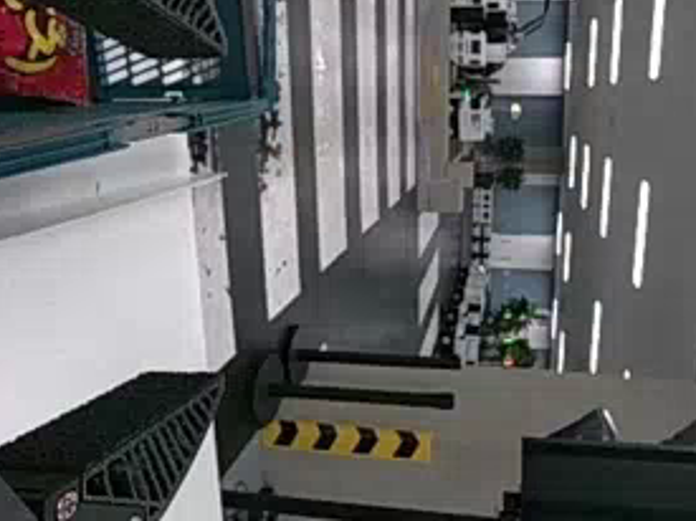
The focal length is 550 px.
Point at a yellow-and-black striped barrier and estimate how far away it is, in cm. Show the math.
Location: (297, 436)
Edge pixels: (264, 432), (430, 447)
Span in the image = sqrt((430 - 264)^2 + (447 - 432)^2) = 167 px
Physical span: about 77.0 cm
Depth = focal length * physical span / span in the image = 550 * 77.0 / 167 = 253.6 cm
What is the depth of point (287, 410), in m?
2.621
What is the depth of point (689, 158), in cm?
480.2
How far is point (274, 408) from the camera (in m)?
2.544
